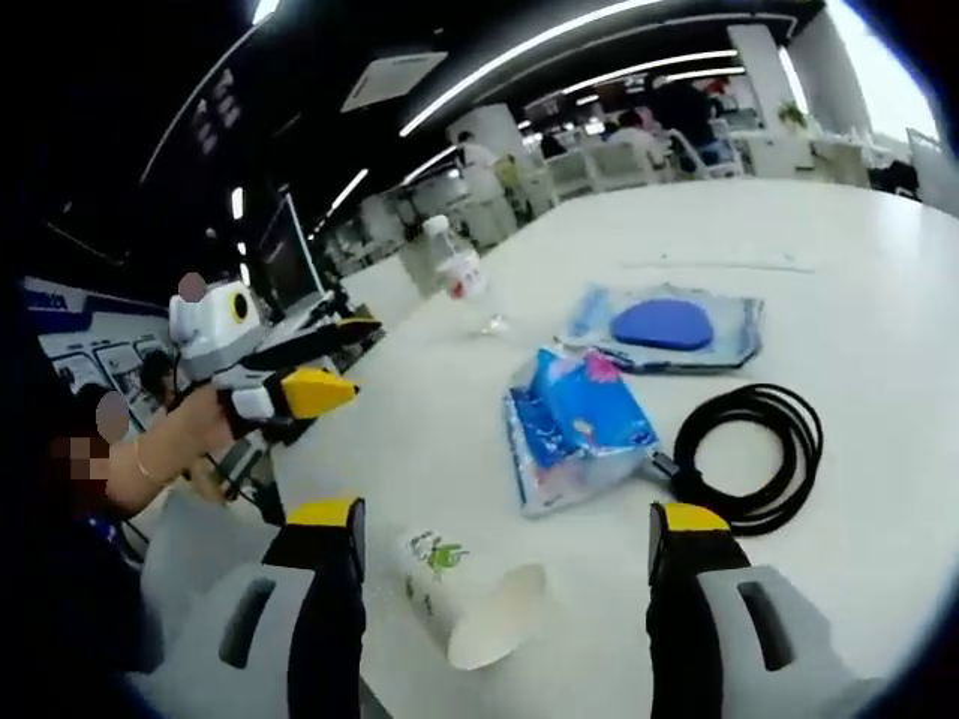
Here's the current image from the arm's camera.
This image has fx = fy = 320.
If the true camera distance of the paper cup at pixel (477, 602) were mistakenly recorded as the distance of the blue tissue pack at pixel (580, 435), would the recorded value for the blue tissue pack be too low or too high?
too low

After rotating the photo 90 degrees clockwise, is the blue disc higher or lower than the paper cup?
lower

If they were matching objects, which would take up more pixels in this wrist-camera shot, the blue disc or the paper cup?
the paper cup

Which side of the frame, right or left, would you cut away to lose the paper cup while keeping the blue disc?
left

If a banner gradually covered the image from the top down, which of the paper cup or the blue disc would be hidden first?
the blue disc

